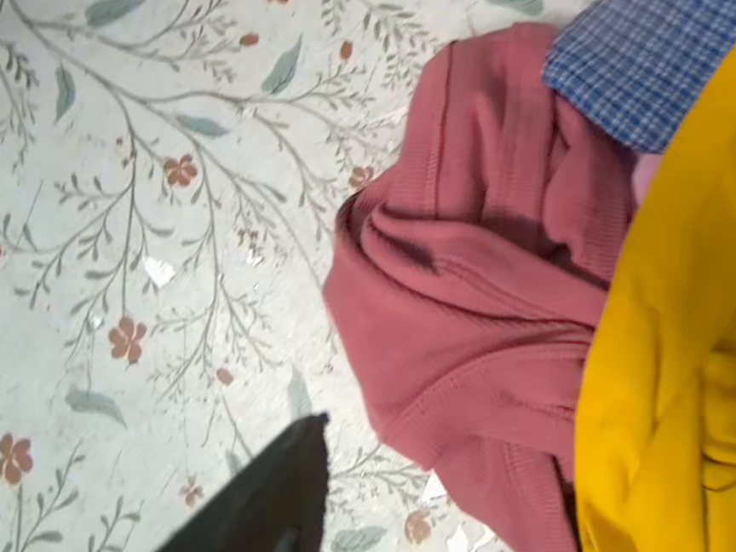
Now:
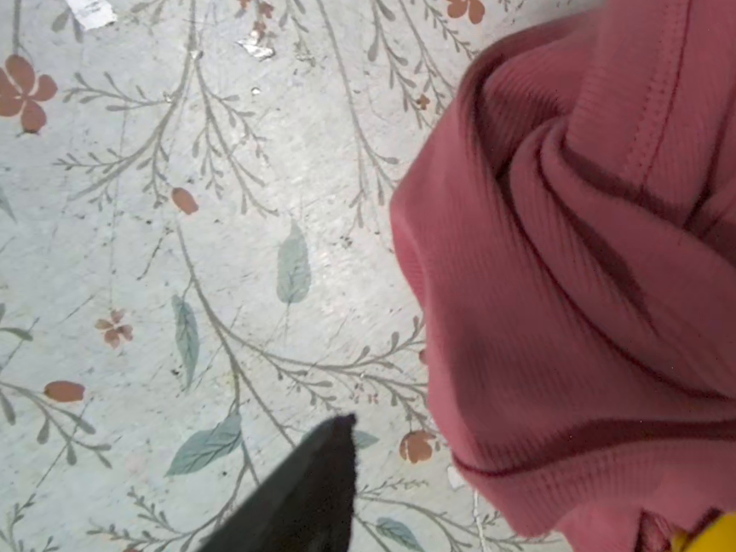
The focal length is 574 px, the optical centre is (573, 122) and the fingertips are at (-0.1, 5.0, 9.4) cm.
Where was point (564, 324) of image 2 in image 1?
[401, 300]
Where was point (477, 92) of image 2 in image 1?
[348, 212]
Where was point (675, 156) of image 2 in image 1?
[448, 190]
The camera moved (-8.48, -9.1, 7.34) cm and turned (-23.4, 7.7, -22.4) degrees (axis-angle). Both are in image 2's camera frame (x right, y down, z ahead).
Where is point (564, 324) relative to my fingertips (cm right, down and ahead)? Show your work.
In image 1: (401, 300)
Lens distortion: small
Corrected for the turn = (401, 300) rotated by (23.4, -7.7, 22.4) degrees = (306, -29)
Shift in y = -29 - 324 = -353 px
Pixels from centre = -29 - 122 = -151 px
Depth = (focal length × move down - pixels from centre × move ahead) / shift = (574 × (-9.1) - (-151) × 7.34) / (-353) = (-5223.4 - (-1108.34)) / (-353) = -4115.06 / (-353) = 11.7 cm
Right of the camera ≈ -0.2 cm
Down from the camera ≈ 3.8 cm
Offset = (right, down, depth) - fingertips = (-0.2, 3.8, 11.7) - (-0.1, 5.0, 9.4) = (-0.1, -1.2, 2.3) cm
Between the fingers? no
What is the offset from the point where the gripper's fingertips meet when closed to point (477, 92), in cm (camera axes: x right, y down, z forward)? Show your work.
In image 1: (348, 212)
Lens distortion: small
Corrected for the turn = (348, 212) rotated by (23.4, -7.7, 22.4) degrees = (268, -146)
Shift in y = -146 - 92 = -238 px
Pixels from centre = -146 - 122 = -268 px
Depth = (focal length × move down - pixels from centre × move ahead) / shift = (574 × (-9.1) - (-268) × 7.34) / (-238) = (-5223.4 - (-1967.12)) / (-238) = -3256.28 / (-238) = 13.7 cm
Right of the camera = (x - centre x) × depth / focal length = (477 - 573) × 13.7 / 574 = -2.3 cm
Down from the camera = (y - centre y) × depth / focal length = (92 - 122) × 13.7 / 574 = -0.7 cm
Offset = (right, down, depth) - fingertips = (-2.3, -0.7, 13.7) - (-0.1, 5.0, 9.4) = (-2.2, -5.7, 4.3) cm
Between the fingers? no
